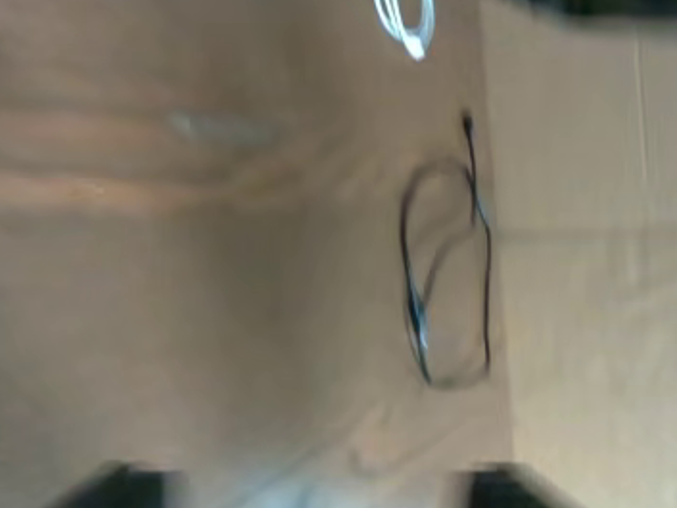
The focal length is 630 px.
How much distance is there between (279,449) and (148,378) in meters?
0.12

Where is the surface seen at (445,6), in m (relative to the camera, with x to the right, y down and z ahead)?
(0.112, -0.258, 0.665)

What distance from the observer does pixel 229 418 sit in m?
0.34

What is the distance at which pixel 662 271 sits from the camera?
696mm

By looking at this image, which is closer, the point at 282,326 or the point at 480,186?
the point at 282,326

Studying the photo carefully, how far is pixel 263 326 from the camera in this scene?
36.6cm

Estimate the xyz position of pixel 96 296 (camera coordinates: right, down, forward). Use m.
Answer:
(-0.105, 0.018, 0.265)

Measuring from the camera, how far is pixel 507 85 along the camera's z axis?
0.76m

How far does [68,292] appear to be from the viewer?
25.3 centimetres

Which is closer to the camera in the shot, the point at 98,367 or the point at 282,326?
the point at 98,367

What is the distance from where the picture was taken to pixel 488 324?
73.4 centimetres

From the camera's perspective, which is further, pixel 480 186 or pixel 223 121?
pixel 480 186

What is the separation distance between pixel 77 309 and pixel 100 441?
0.06 m

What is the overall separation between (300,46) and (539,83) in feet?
1.37

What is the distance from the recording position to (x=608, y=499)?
754 millimetres

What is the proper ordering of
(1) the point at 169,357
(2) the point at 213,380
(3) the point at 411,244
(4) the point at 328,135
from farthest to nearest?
1. (3) the point at 411,244
2. (4) the point at 328,135
3. (2) the point at 213,380
4. (1) the point at 169,357

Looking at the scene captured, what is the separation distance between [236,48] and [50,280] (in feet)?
0.59

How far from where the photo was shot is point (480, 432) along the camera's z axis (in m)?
0.70

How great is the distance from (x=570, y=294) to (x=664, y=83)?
25.0 cm

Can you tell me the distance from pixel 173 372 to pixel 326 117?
0.725ft

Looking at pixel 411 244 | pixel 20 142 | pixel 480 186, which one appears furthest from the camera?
pixel 480 186

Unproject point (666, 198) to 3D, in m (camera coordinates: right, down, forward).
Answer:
(0.354, -0.060, 0.687)

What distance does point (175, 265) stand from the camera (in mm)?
308
